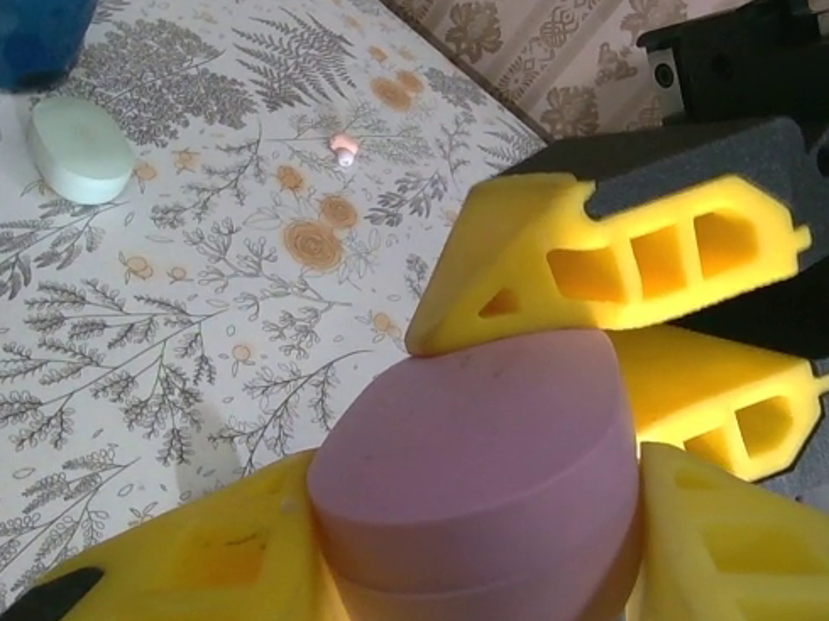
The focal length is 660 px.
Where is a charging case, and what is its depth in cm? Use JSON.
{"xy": [471, 494], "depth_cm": 6.5}
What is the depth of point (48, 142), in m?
0.320
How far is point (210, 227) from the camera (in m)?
0.378
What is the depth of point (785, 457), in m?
0.116
